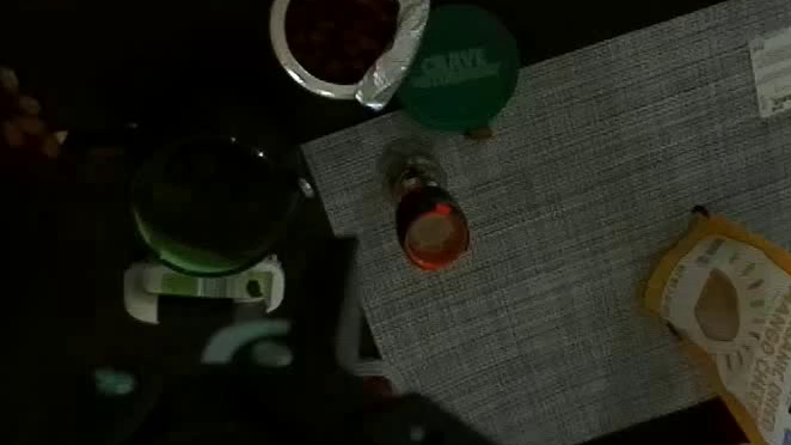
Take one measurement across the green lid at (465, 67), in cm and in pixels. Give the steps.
True size ≈ 8.5 cm
Opposite edges: (440, 130), (488, 12)
Size in the image = √((488 − 440)² + (130 − 12)²) = 127 px
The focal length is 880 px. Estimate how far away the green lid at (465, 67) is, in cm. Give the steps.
Depth = focal length × true size / size in the image = 880 × 8.5 / 127 = 58.9 cm
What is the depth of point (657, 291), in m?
0.667
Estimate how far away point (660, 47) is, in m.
0.609
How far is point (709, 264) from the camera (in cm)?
62.7
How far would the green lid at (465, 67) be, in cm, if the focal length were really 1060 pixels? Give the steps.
Depth = focal length × true size / size in the image = 1060 × 8.5 / 127 = 70.9 cm
